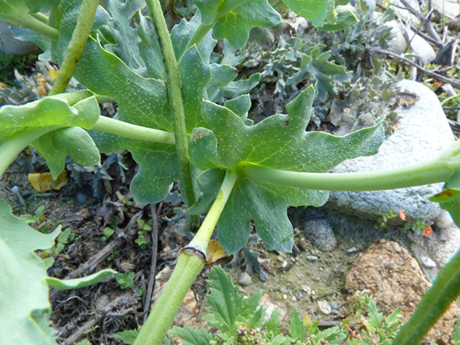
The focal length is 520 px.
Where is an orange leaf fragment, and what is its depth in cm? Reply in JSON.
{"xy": [47, 181], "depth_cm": 38.1}
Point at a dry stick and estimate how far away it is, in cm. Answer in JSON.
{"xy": [152, 264], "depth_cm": 33.8}
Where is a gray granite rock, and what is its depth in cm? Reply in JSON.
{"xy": [401, 152], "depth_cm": 38.4}
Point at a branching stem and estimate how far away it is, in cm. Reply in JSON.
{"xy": [133, 131], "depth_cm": 19.4}
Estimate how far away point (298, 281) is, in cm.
34.0
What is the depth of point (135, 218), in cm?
35.9
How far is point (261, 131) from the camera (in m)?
0.189
